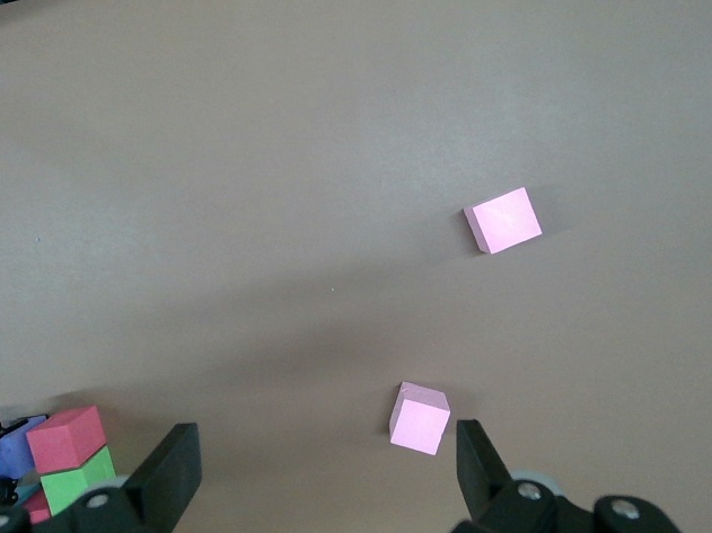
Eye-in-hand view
I'd like the distance from the camera to the table at pixel x=581, y=379. [cm] Leave out the unit.
Answer:
57.7
Estimate the distance between the camera and pixel x=40, y=266. [cm] Leave out the unit.
Answer:
60.9
Are the camera and pixel x=164, y=294 separated by more than 40 centimeters?
Answer:
yes
Tell me how far into the scene pixel x=586, y=92 sits, measured from the camera. [cm] Leave out the unit.
Answer:
53.3
Please tell me the depth of pixel x=438, y=363 as seen from the camera. [cm] Leave out the unit.
Answer:
58.8
distance camera pixel x=609, y=307
[cm] Leave out the unit.
Answer:
56.3
What's the depth of pixel x=561, y=259 in this frame? [cm] Leave out the unit.
Answer:
56.0
